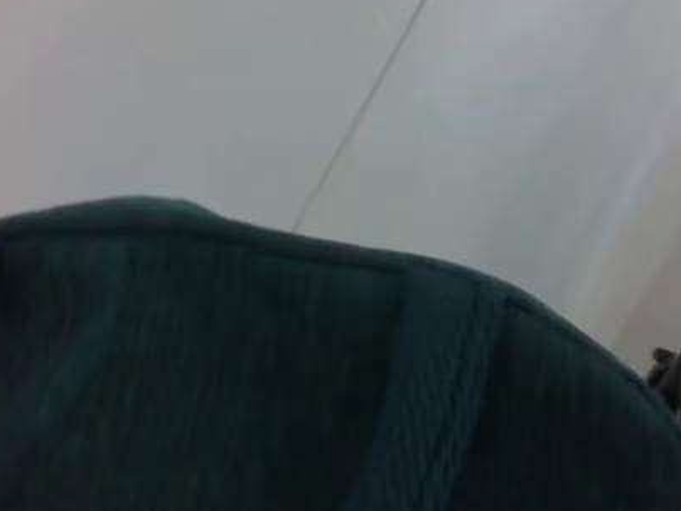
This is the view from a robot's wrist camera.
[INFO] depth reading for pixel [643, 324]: 1.517 m
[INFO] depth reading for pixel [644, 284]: 1.507 m
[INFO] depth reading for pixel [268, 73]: 0.592 m
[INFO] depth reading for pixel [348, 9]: 0.624 m
